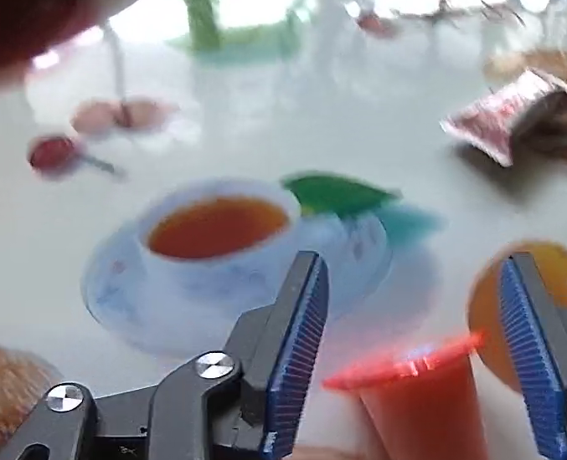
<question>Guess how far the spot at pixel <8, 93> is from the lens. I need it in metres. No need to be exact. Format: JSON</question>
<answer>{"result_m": 0.22}</answer>
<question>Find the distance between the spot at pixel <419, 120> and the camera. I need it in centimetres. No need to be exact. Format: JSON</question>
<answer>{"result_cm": 22}</answer>
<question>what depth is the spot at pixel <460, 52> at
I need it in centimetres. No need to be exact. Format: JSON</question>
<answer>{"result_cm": 24}</answer>
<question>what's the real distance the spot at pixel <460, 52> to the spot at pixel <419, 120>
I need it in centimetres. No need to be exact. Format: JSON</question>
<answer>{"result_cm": 6}</answer>
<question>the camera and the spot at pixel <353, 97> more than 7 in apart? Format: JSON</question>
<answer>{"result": true}</answer>
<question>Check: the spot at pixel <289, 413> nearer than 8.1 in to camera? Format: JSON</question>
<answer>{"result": true}</answer>
